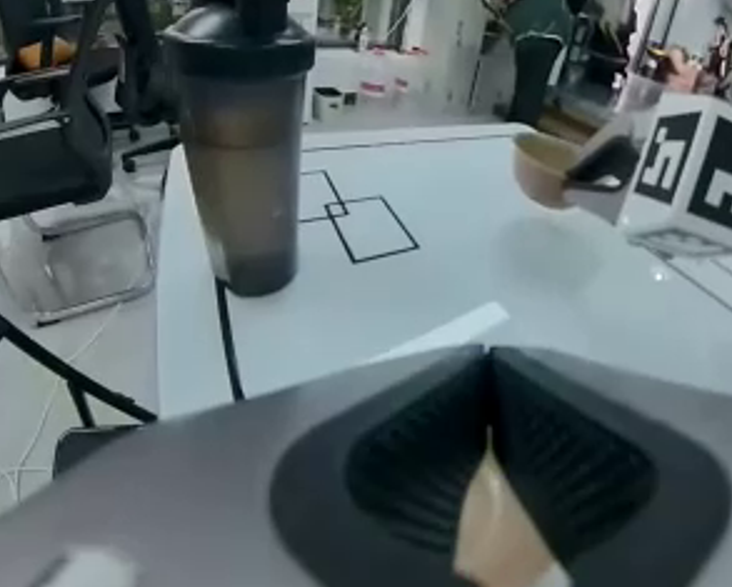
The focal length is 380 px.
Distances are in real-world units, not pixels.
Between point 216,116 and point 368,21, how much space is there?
320.6 centimetres

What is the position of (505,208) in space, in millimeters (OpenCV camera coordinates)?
(164, -96, 423)

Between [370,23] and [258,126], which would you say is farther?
[370,23]

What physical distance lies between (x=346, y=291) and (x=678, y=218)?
0.810 feet

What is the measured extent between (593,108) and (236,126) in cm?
352.7

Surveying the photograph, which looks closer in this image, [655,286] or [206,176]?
[206,176]

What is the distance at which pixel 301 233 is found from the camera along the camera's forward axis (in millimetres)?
369

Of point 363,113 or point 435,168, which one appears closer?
point 435,168

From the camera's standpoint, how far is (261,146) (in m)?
0.224

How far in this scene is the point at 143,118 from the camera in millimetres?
1539

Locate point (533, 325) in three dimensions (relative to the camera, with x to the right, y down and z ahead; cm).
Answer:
(13.4, 3.3, 30.0)

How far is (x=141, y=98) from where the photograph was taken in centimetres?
143.9

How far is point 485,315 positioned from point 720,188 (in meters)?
0.207

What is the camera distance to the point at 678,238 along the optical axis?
154 millimetres

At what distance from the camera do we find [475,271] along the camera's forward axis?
345 mm

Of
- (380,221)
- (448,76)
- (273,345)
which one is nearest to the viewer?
(273,345)

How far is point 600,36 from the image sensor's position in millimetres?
2748

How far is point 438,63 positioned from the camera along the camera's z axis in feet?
8.162

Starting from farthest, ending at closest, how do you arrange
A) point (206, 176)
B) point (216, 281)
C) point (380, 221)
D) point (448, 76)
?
point (448, 76) → point (380, 221) → point (216, 281) → point (206, 176)

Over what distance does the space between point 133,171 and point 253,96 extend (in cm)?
217.8

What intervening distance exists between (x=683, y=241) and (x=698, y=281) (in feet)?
0.872

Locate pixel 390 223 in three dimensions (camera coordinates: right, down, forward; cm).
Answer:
(2.4, -7.0, 39.0)

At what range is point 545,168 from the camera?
1.013 feet
